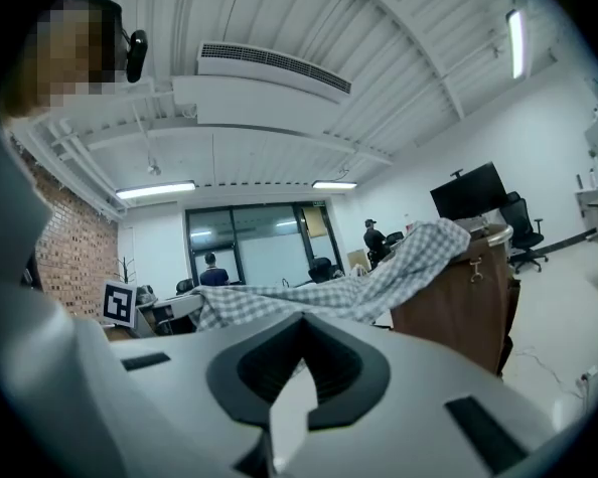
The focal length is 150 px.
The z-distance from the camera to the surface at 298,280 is 353.2 centimeters.
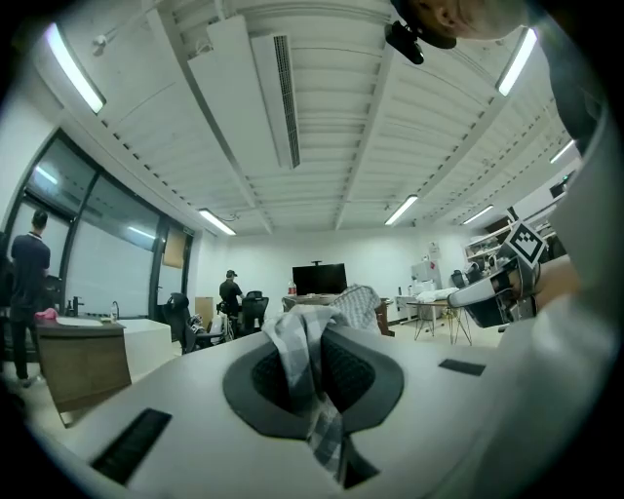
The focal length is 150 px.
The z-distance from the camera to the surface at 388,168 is 217.9 centimeters.
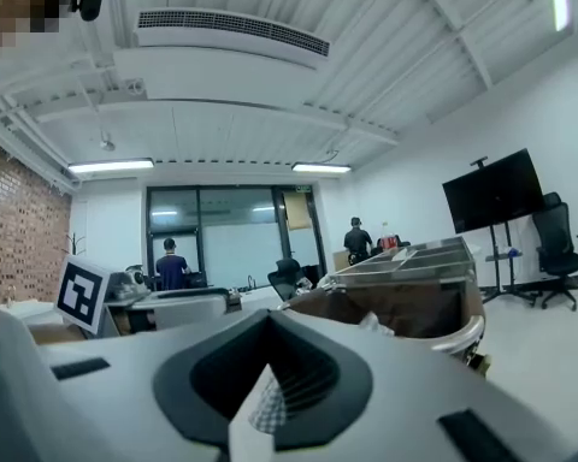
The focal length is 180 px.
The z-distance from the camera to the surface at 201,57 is 87.5 centimeters.
